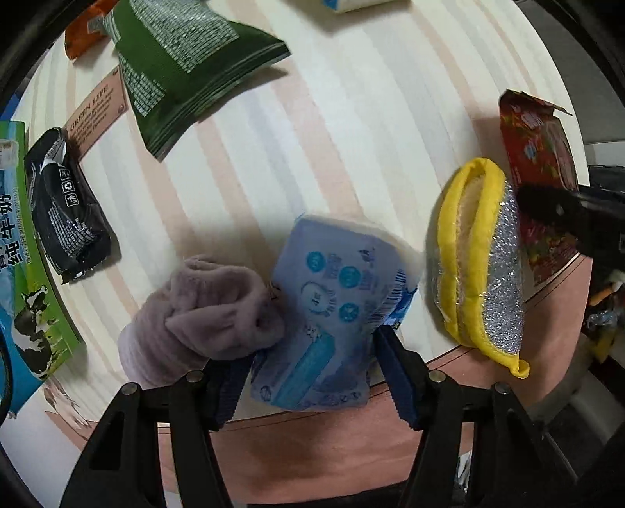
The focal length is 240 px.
Query: Estimate the distance that separates the glossy plastic tissue pack at <331, 324> and the spot at <362, 182>. In cm, please.
Result: 5.6
Query: Depth reading at the spot at <142, 298>? In cm, please.
Result: 10.5
Query: Report the depth value at the glossy plastic tissue pack at <331, 324>. In cm, please.
Result: 8.7
